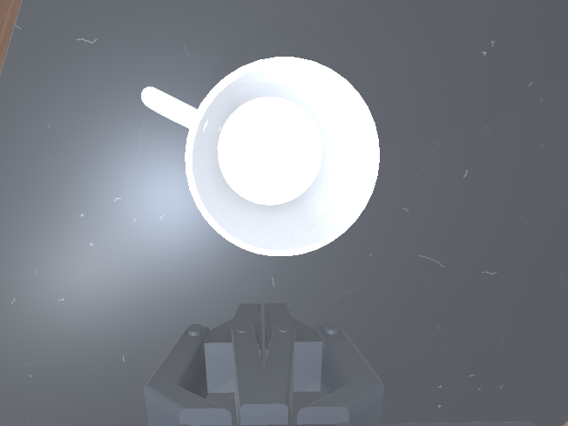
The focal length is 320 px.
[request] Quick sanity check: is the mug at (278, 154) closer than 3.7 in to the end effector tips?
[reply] nope
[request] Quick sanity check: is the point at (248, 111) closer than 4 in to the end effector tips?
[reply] nope
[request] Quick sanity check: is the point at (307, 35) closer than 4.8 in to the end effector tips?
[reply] nope
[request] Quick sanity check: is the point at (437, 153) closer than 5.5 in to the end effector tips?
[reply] nope
